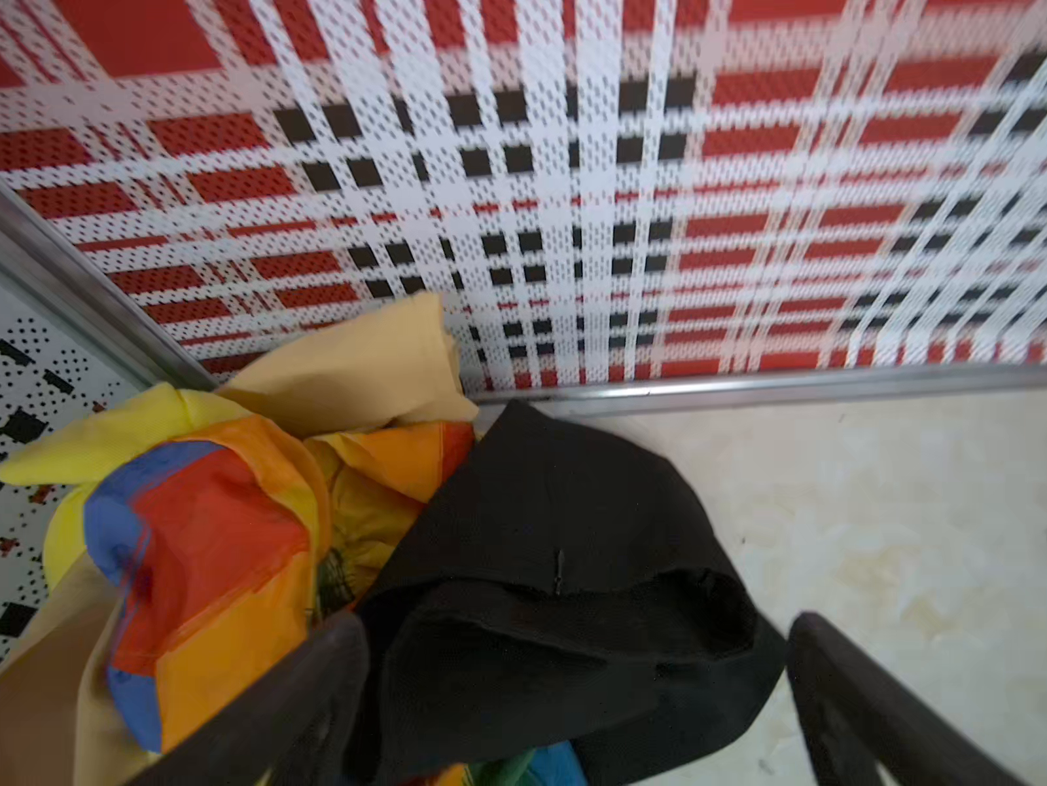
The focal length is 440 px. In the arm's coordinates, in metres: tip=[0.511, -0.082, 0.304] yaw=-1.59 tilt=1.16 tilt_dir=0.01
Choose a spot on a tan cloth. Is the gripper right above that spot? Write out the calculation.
Tan cloth: pixel (356, 368)
Where the gripper would land: (584, 725)
Error right in the picture ≈ -0.150 m
Error up in the picture ≈ 0.182 m
Picture right, in the arm's axes = (cos(yaw), sin(yaw)) = (cos(-1.59), sin(-1.59)) = (-0.019, -1.000)
Picture up, in the arm's axes = (-sin(yaw), cos(yaw)) = (1.000, -0.019)
Move = error right × picture right + error up × picture up = -0.150 × (-0.019, -1.000) + 0.182 × (1.000, -0.019) = (0.185, 0.147) m
Target = tip + move = (0.511, -0.082) + (0.185, 0.147) = (0.696, 0.065) m
Distance to move = √(0.185² + 0.147²) = 0.236 m
Lined up (within 0.02 m)? 0.236 ≥ 0.02, so no
